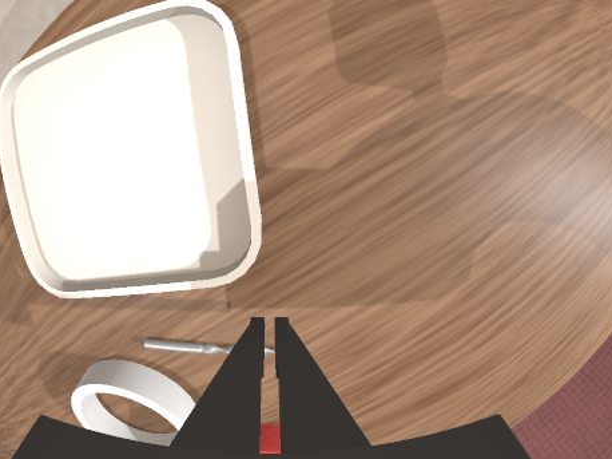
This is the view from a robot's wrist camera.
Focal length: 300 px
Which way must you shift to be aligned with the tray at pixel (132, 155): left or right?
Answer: left
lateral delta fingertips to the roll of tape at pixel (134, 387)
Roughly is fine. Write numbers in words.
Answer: left by eight centimetres
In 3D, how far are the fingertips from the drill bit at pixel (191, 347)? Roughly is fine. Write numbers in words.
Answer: five centimetres
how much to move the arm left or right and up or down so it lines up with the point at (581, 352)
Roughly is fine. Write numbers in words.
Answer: right by thirty-seven centimetres; down by eleven centimetres
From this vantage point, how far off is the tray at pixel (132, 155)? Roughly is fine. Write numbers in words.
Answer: twelve centimetres
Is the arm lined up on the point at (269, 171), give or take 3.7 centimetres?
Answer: no
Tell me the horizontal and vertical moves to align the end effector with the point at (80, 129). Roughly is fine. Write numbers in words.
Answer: left by nine centimetres; up by ten centimetres
